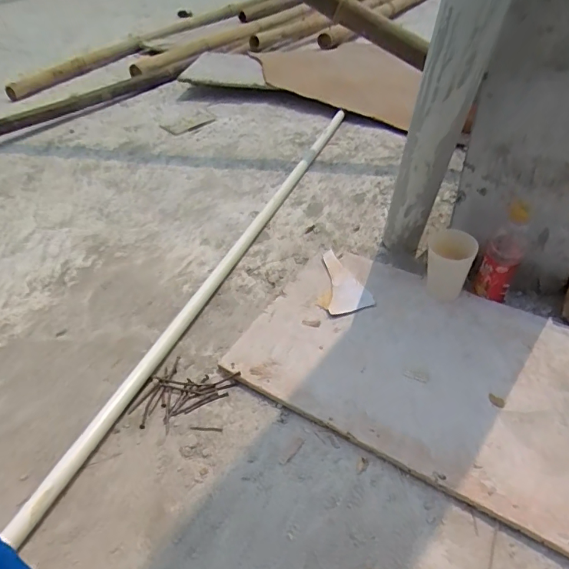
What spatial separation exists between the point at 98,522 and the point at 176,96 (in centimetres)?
155.0

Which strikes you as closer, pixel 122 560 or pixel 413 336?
pixel 122 560

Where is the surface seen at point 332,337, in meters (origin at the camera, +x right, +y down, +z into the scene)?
(0.078, 0.086, 0.727)

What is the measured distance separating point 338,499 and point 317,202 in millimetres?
691

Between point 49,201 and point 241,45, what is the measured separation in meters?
1.226

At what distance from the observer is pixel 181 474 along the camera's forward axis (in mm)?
586

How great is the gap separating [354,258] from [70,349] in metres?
0.538

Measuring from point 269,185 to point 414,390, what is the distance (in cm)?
65.5

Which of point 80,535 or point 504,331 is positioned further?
point 504,331

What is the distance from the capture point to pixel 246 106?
1.505 meters

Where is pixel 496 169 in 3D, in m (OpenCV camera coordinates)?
(0.330, -0.179, 0.697)

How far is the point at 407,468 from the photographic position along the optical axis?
56.8 centimetres

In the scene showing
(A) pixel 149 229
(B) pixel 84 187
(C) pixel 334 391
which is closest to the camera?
(C) pixel 334 391

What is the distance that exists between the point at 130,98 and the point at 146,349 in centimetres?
119.7

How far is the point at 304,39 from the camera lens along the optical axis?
2.184 meters

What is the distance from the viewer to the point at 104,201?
3.608ft

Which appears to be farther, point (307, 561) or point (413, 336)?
point (413, 336)

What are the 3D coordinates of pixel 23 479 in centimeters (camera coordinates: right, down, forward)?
(-34.3, 25.7, 59.0)

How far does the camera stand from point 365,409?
2.056 feet

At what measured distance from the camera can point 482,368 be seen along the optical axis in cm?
66.9

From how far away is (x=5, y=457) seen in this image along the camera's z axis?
621mm

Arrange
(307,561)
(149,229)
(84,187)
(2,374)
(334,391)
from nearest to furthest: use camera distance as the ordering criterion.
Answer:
(307,561) → (334,391) → (2,374) → (149,229) → (84,187)

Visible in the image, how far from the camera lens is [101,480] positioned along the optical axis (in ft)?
1.913
